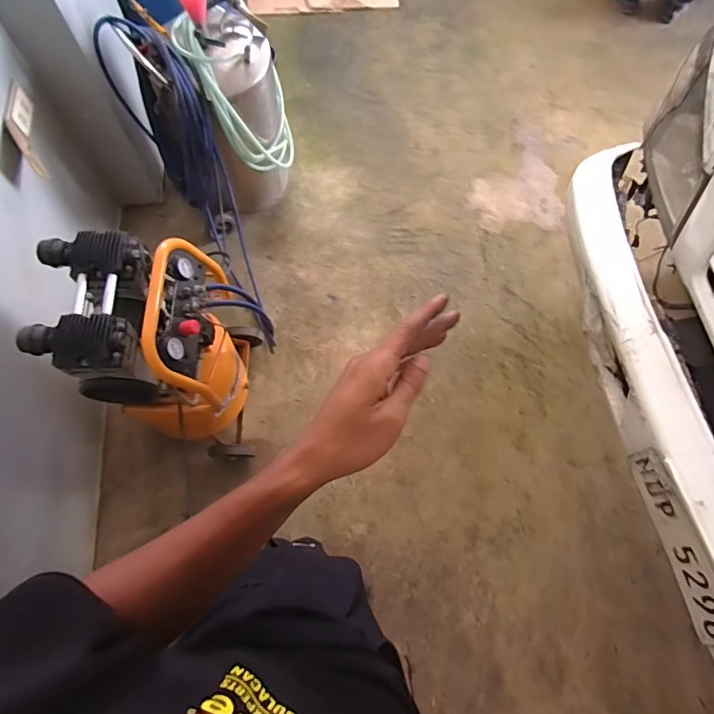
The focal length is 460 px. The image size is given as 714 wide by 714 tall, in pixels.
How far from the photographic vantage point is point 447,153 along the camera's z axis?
6.514 ft

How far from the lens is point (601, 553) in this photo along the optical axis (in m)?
1.438

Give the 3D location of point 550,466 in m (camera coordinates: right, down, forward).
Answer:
(0.683, 0.386, 1.611)

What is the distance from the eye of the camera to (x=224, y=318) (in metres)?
1.648

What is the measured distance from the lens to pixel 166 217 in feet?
5.529

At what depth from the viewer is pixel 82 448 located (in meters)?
1.313

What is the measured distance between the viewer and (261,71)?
1.367m

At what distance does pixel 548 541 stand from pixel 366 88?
208.7 centimetres

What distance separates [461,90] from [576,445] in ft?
5.397

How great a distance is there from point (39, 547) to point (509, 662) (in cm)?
131.0

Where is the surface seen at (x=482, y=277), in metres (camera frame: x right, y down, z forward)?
(0.502, -0.318, 1.817)

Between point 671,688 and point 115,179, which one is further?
point 115,179

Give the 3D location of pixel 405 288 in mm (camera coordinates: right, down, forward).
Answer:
(185, -260, 1726)

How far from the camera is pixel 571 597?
1387 mm

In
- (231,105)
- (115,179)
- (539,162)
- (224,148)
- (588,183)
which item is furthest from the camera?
(539,162)

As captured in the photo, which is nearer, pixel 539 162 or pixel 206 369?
pixel 206 369

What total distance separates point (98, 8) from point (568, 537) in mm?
2228

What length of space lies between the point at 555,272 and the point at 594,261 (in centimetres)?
74.7

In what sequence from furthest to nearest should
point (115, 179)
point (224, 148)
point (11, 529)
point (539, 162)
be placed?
point (539, 162)
point (115, 179)
point (224, 148)
point (11, 529)

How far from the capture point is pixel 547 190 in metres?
1.903

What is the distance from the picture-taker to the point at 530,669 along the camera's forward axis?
4.426 ft

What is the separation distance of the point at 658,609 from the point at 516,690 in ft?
1.812
